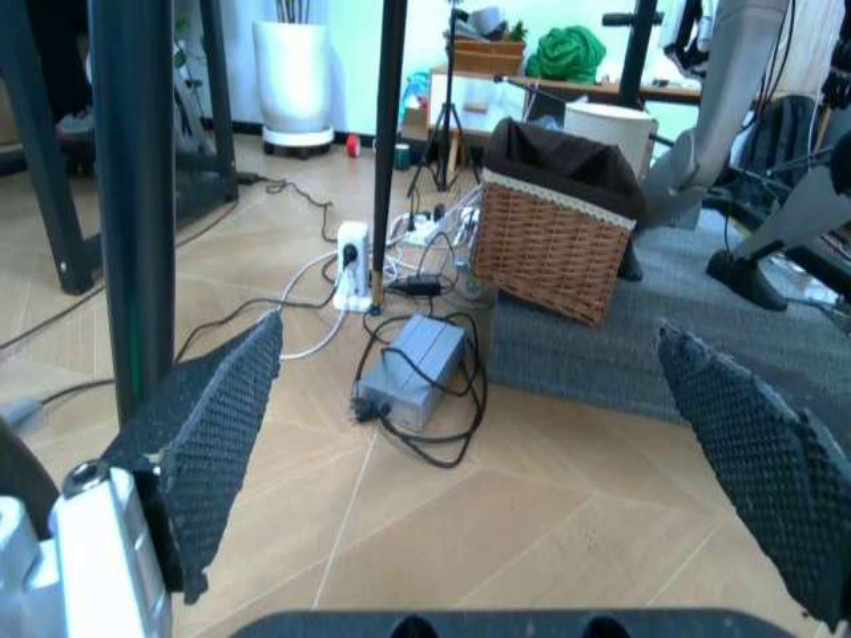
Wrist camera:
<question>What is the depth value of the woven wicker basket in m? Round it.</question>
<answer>0.87 m.</answer>
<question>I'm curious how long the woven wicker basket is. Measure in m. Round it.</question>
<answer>0.28 m.</answer>
